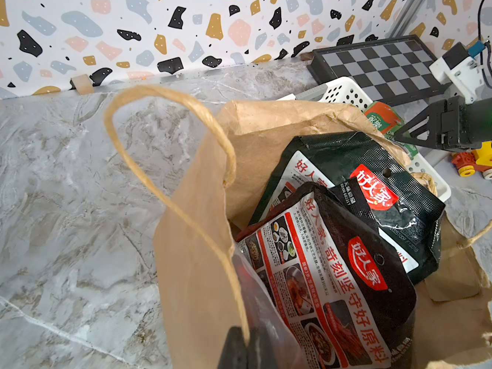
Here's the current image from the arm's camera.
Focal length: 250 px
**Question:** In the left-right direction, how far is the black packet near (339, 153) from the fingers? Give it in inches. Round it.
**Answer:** 3 in to the right

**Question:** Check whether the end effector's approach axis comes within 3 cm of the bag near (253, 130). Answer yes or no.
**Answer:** No

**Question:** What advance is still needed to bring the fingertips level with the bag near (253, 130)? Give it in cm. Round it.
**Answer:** 14 cm

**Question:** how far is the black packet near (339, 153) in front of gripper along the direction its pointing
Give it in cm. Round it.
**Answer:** 18 cm

